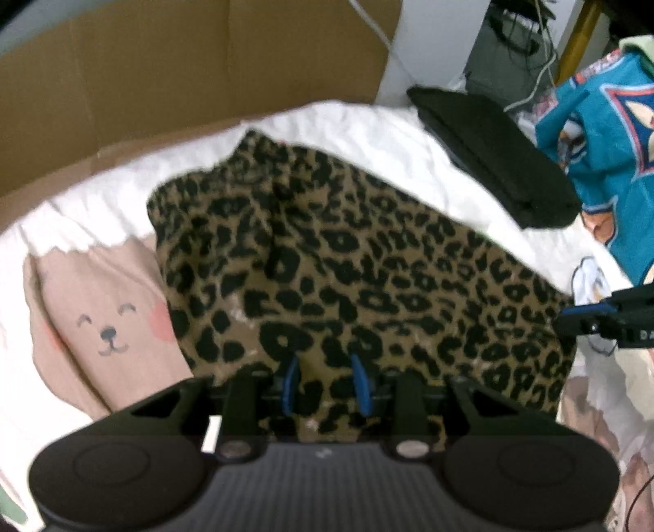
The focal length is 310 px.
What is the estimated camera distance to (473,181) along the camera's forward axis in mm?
306

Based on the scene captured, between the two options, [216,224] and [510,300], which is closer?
[216,224]

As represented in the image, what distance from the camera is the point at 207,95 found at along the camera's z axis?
1.058 ft

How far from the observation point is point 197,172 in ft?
0.722

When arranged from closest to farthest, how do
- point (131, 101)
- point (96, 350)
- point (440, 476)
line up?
point (440, 476) → point (96, 350) → point (131, 101)

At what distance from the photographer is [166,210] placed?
20.0 cm

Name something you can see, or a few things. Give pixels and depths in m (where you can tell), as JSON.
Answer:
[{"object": "white printed bed cover", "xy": [348, 127], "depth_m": 0.327}, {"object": "leopard-print garment", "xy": [368, 278], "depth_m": 0.220}, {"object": "teal printed garment", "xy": [605, 135]}]

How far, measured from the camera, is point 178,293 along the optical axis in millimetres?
169

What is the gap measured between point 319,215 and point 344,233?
2.8cm

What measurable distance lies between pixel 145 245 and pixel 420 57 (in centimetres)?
45.8

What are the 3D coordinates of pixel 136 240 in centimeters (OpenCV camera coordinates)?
(-15.9, -3.8, 21.6)

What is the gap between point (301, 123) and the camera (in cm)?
32.5

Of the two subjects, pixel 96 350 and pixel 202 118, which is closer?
pixel 96 350

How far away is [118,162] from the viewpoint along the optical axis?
29.6 cm

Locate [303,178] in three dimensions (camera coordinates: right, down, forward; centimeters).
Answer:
(-2.0, -9.7, 26.1)

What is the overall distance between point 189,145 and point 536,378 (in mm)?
417

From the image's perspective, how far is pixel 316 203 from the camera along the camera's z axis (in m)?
0.250

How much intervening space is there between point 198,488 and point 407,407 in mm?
59
